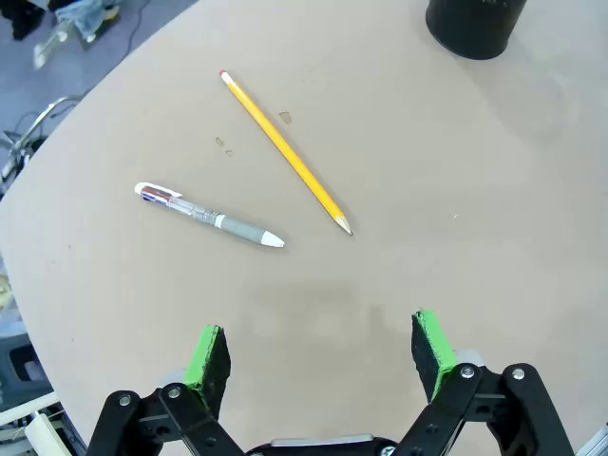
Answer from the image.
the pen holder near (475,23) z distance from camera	8.0 inches
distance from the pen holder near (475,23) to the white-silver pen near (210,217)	10.1 inches
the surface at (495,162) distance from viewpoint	9.3 inches
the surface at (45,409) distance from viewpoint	45.5 inches
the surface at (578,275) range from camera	8.5 inches
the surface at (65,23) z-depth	61.3 inches
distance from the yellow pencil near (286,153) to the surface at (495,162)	6.5 inches
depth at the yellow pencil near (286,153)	10.2 inches
